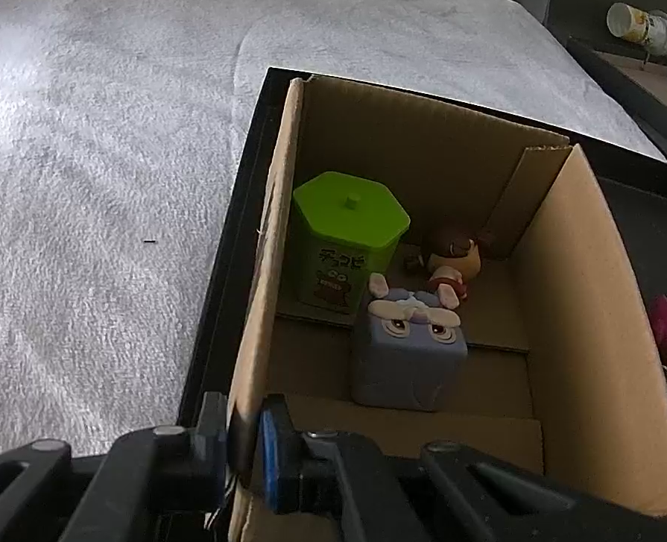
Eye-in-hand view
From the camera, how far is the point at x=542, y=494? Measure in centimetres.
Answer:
8.2 centimetres.
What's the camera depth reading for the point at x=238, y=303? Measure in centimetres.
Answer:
24.8 centimetres.
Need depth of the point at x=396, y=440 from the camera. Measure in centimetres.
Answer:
20.9 centimetres.
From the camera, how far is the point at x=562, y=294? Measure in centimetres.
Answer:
23.7 centimetres.
